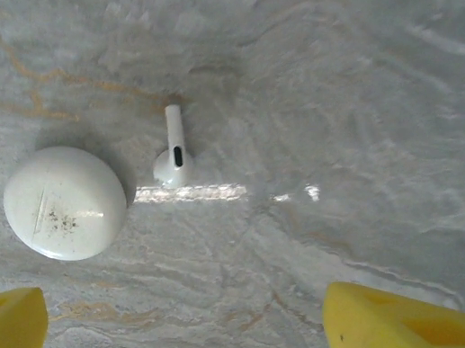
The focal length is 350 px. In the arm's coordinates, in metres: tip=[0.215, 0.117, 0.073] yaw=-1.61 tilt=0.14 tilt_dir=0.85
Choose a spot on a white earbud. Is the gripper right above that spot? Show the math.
White earbud: pixel (173, 166)
Where the gripper would land: (198, 200)
Offset right in the image ≈ -0.010 m
Offset up in the image ≈ 0.018 m
Image right, in the arm's axes = (cos(yaw), sin(yaw)) = (cos(-1.61), sin(-1.61)) = (-0.039, -0.999)
Image up, in the arm's axes = (-sin(yaw), cos(yaw)) = (0.999, -0.039)
Move = offset right * image right + offset up * image up = -0.010 * (-0.039, -0.999) + 0.018 * (0.999, -0.039) = (0.018, 0.009) m
New position = tip + move = (0.215, 0.117) + (0.018, 0.009) = (0.233, 0.126) m
Length of the move = sqrt(0.018^2 + 0.009^2) = 0.02012 m
Lined up (within 0.02 m)? 0.02012 >= 0.02, so no
